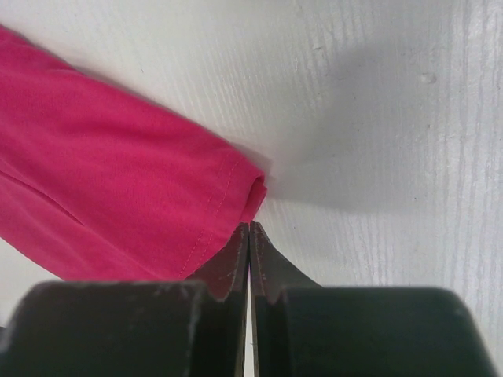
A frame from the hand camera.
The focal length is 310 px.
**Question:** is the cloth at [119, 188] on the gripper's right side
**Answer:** no

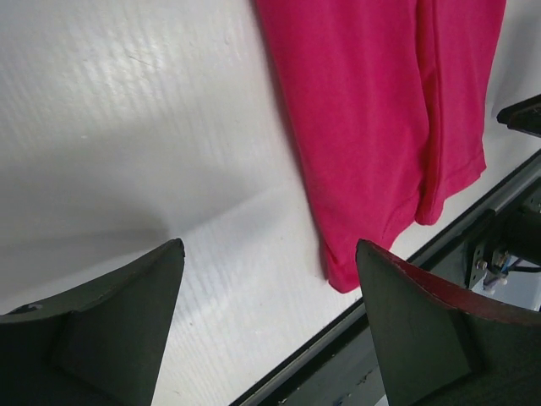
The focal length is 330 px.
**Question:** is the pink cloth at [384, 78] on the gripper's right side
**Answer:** yes

